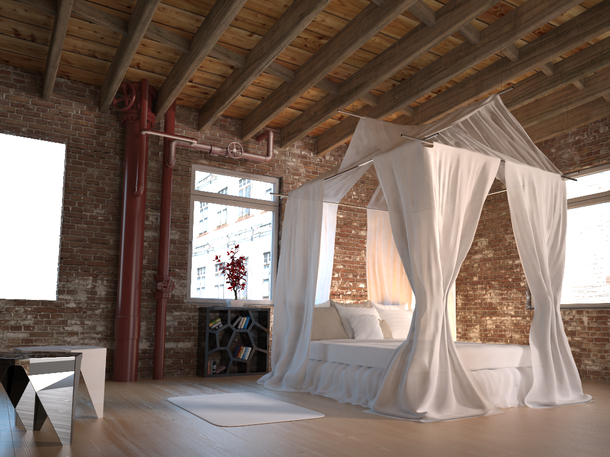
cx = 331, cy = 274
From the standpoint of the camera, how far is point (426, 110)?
6566 mm

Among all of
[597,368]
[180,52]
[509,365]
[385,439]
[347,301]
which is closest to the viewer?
[385,439]

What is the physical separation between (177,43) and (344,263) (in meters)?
3.81

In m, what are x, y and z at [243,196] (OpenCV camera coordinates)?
(-1.19, -1.05, 7.10)

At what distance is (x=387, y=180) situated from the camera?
14.4 feet

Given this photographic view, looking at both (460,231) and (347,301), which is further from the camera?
(347,301)

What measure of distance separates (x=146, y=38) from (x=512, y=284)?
558cm

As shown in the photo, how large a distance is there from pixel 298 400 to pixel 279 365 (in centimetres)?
85

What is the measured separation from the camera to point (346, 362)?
4778mm

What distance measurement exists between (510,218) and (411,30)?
11.5 feet

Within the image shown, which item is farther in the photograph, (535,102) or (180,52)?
(535,102)

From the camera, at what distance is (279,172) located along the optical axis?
731 centimetres

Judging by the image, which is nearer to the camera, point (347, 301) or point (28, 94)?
point (28, 94)

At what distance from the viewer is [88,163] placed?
5990mm

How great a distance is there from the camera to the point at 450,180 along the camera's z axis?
13.7 ft

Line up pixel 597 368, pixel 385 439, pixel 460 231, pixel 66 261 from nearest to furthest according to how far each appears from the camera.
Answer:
pixel 385 439 → pixel 460 231 → pixel 66 261 → pixel 597 368

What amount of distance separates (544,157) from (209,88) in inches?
150

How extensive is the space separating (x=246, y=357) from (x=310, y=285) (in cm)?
177

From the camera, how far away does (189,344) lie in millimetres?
6486

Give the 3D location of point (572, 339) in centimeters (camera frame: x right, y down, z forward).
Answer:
(308, 84, 668)

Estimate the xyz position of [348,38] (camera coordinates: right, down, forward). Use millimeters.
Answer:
(150, -2216, 4938)

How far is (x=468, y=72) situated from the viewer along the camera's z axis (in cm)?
591

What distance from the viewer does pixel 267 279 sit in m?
7.21
